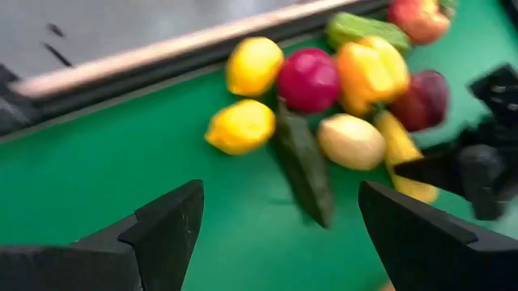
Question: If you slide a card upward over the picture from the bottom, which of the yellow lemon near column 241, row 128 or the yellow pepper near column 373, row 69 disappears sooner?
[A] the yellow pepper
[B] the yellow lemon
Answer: B

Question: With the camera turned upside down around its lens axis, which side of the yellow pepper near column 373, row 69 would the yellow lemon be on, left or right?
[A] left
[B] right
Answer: B

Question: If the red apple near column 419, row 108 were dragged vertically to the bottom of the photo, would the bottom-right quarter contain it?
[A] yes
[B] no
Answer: A

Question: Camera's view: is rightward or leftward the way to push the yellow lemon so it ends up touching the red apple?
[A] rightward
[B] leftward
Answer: A

